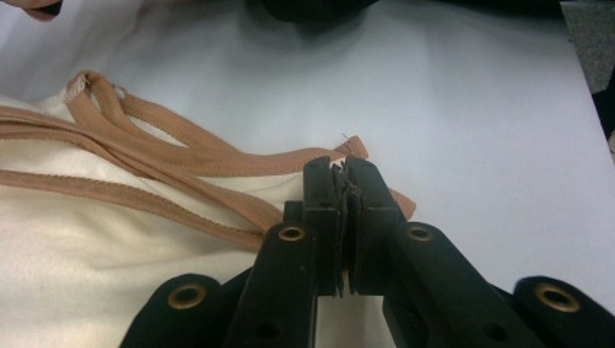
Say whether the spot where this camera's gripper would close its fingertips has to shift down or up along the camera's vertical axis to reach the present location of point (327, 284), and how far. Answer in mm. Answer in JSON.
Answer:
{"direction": "down", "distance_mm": 22}

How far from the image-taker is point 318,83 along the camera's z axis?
158 millimetres

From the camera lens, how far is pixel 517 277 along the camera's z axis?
11.6 centimetres

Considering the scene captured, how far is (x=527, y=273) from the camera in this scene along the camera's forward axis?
117mm

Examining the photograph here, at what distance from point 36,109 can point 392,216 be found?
185 mm

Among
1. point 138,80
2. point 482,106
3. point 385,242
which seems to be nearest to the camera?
point 385,242

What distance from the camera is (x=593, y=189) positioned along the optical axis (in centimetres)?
12.8

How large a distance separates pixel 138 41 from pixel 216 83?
0.061 meters

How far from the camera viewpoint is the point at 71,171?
13.9 centimetres

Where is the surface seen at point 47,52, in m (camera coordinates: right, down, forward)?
(-0.152, -0.071, 0.182)

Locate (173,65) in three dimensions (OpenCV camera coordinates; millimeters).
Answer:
(-73, -59, 170)

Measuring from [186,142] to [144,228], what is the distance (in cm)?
4.7

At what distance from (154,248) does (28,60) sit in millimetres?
153

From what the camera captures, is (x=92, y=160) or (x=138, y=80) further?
(x=138, y=80)

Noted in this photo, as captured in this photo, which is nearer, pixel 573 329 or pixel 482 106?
pixel 573 329

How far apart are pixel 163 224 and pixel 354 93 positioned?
0.342 ft

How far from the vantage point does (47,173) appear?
0.140 meters

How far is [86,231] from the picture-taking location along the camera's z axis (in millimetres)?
119

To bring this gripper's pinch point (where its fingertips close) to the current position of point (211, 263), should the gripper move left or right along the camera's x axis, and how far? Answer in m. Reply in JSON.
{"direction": "left", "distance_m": 0.044}

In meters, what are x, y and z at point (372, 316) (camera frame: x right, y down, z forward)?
(0.020, 0.044, 0.097)

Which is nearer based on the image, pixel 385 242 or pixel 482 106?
pixel 385 242

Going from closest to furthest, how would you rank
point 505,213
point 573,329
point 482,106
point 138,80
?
1. point 573,329
2. point 505,213
3. point 482,106
4. point 138,80

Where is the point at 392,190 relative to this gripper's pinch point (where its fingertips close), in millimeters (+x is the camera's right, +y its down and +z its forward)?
(26, -1, 19)

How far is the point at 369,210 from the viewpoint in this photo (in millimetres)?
78

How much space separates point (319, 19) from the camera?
17.0cm

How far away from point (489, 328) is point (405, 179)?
0.297 ft

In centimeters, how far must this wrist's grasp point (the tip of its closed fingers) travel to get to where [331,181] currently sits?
1.9
